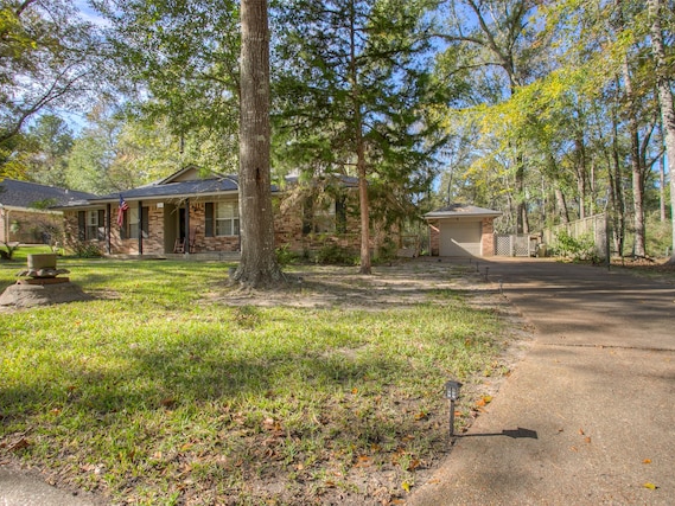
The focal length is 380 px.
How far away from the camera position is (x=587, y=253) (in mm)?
14782

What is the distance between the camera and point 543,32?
43.1 feet

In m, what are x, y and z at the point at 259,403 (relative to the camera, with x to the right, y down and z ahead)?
(-0.50, 0.96, 2.40)

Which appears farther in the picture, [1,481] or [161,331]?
[161,331]

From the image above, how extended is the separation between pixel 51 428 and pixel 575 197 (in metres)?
33.4

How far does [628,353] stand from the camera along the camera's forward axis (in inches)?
133

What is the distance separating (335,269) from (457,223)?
1336 centimetres

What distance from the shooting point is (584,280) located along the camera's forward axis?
8.58 meters

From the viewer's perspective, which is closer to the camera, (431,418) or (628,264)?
(431,418)

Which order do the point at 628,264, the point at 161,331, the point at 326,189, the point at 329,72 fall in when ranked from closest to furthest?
the point at 161,331 < the point at 329,72 < the point at 326,189 < the point at 628,264

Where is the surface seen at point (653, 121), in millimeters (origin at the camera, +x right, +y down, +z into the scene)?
(15061, -6292, 18476)

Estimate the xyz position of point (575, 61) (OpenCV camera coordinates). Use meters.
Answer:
(8.15, -6.58, 13.18)

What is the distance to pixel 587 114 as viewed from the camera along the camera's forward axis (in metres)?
17.8

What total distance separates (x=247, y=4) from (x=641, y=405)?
298 inches

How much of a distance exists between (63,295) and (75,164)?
34031 mm

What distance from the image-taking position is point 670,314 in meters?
4.90

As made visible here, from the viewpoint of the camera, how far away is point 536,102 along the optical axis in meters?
13.8

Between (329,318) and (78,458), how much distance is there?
10.3 feet

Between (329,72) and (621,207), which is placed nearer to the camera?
(329,72)

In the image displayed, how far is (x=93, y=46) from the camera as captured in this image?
452 inches

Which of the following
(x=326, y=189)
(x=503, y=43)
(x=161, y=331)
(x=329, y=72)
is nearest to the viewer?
(x=161, y=331)

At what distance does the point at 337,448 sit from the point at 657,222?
4119 cm

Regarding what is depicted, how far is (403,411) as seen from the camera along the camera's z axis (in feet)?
7.81
